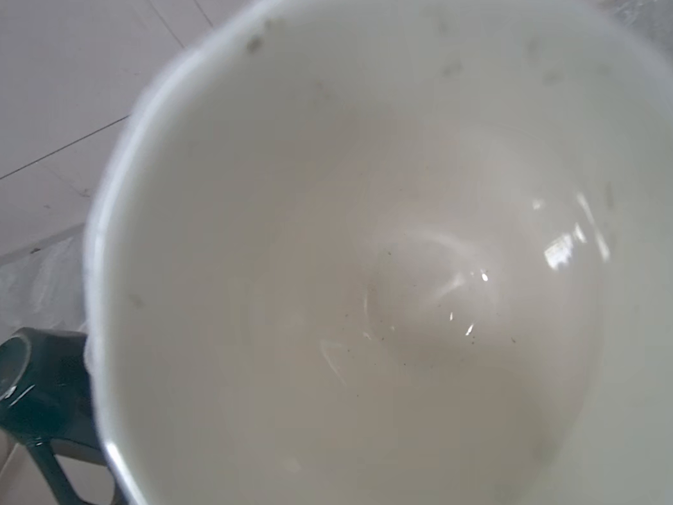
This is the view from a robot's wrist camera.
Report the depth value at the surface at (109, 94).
Approximately 529 mm.
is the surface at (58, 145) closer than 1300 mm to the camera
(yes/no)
Yes.
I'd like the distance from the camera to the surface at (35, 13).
Approximately 476 mm.
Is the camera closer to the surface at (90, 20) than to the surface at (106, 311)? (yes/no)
No.
